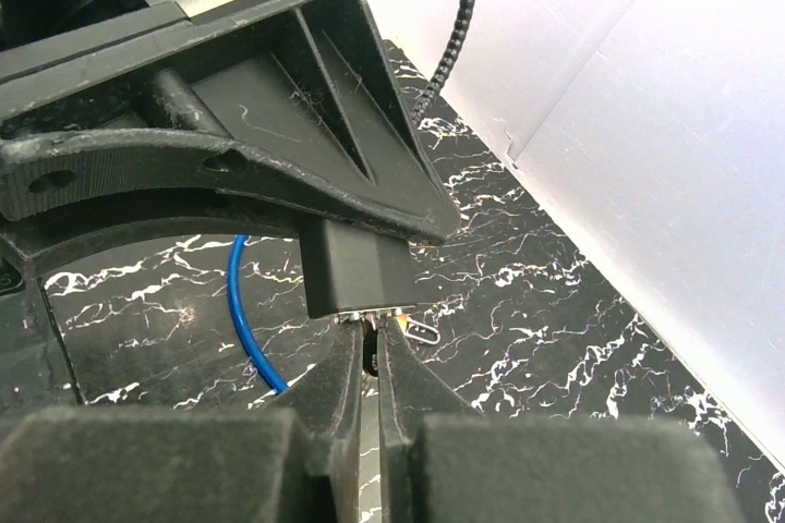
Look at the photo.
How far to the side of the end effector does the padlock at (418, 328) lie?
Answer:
right: 5.5 centimetres
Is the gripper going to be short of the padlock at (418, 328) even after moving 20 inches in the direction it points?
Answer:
no
